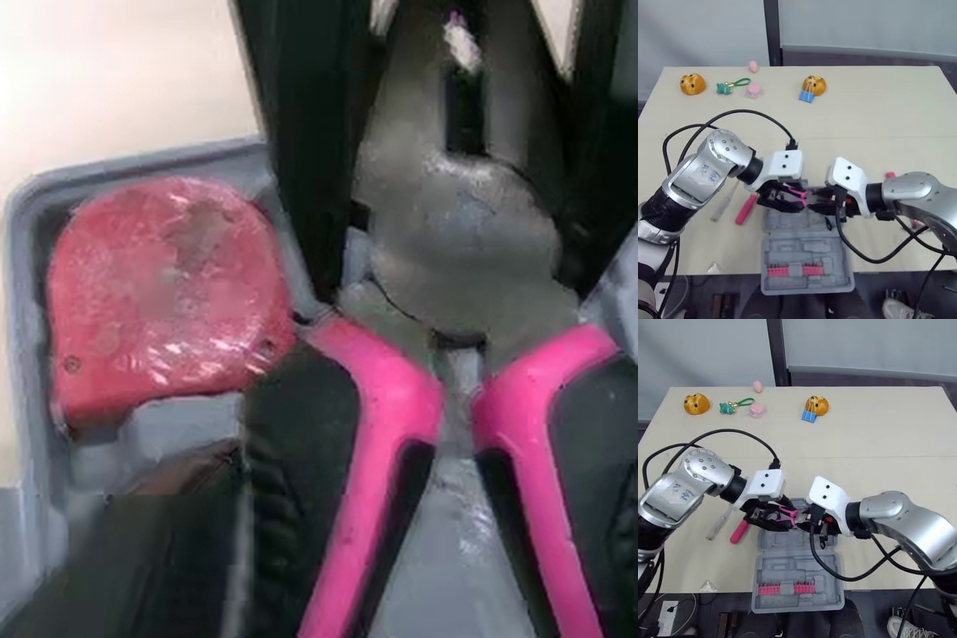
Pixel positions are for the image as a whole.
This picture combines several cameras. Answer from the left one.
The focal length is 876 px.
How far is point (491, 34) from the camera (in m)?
0.11
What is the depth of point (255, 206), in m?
0.24
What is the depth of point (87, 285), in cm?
22.0
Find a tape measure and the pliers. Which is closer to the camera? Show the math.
Tape measure: pixel (166, 290), depth ≈ 22.0 cm
Pliers: pixel (466, 239), depth ≈ 9.8 cm
Compare the depths: 9.8 < 22.0
Closer: pliers
